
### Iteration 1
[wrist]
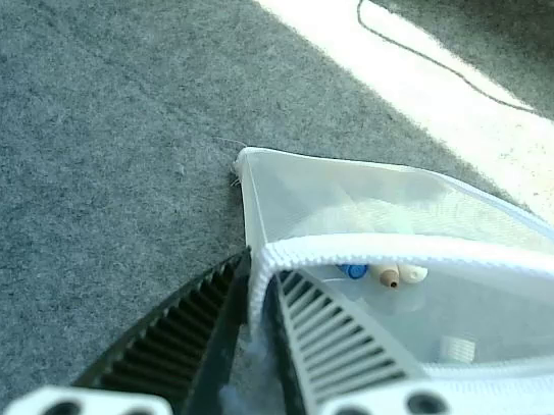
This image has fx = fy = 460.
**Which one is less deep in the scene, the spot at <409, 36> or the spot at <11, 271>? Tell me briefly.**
Closer: the spot at <11, 271>


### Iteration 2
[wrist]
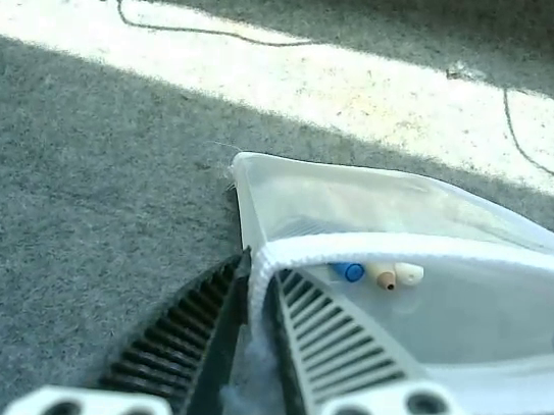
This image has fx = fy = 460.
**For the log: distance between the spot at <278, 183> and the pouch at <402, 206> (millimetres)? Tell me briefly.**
Straight line: 83 mm.

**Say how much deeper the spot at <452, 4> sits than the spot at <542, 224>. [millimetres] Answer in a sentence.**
It's 51 mm deeper.

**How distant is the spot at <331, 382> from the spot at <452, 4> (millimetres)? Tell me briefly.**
Somewhere around 384 mm.

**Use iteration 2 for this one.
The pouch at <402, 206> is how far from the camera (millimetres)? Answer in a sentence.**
The camera is 305 mm from the pouch at <402, 206>.


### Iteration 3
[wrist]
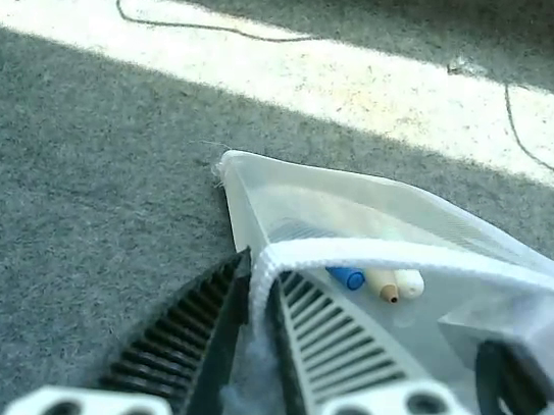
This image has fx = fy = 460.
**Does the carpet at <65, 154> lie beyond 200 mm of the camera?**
Yes.

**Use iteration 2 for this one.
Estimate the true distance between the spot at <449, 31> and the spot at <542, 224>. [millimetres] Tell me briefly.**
Close to 168 mm.

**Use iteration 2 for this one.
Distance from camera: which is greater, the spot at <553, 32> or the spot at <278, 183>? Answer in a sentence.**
The spot at <553, 32>, it's more distant.

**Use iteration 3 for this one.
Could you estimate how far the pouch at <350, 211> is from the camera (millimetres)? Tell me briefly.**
Depth: 290 mm.

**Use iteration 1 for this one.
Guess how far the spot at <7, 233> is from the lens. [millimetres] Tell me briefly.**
284 mm from the camera.

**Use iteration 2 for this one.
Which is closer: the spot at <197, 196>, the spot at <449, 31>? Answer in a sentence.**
The spot at <197, 196> is closer.

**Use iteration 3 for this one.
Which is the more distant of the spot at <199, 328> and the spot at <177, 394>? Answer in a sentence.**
That would be the spot at <199, 328>.

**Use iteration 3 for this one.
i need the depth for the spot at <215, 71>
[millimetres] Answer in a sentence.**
I'd say 342 mm.

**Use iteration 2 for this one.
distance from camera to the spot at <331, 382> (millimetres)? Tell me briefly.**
Looks like 85 mm.

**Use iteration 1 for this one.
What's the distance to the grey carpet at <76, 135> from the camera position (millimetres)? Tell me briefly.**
Estimated at 305 mm.

